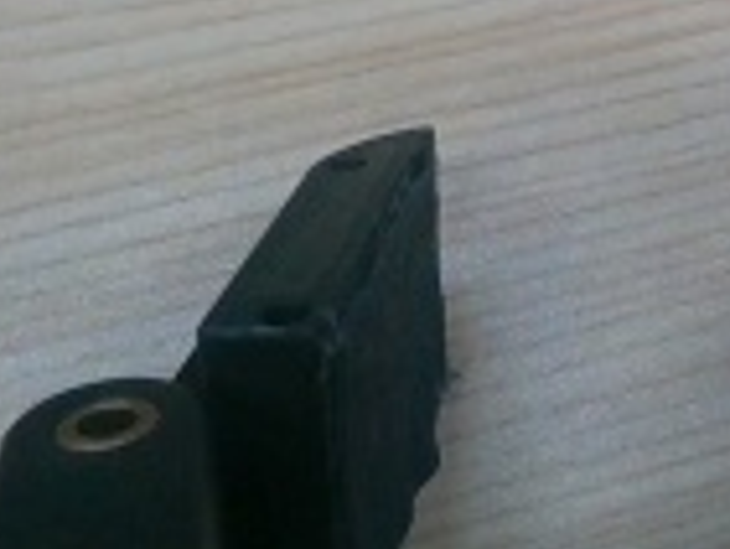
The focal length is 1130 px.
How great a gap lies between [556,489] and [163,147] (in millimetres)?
57

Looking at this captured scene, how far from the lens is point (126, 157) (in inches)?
5.05

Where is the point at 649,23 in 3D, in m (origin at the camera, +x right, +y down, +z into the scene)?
(0.033, -0.029, 0.125)

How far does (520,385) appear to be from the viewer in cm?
11.0

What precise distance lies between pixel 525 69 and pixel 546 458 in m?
0.044

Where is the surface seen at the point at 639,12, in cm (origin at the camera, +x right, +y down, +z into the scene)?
(3.2, -3.0, 12.6)

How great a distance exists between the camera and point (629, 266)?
113mm

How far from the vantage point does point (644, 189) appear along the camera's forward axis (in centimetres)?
11.6

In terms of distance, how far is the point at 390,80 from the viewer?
0.127 m

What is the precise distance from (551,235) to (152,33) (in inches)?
2.08

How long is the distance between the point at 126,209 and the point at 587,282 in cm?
4.9

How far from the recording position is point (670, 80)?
0.121m

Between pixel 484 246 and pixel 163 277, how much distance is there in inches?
1.29

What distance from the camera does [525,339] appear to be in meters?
0.112

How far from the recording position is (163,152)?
0.420 ft

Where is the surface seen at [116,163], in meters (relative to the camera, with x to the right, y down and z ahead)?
(-0.026, -0.012, 0.128)

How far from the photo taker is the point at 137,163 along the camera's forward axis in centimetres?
12.8
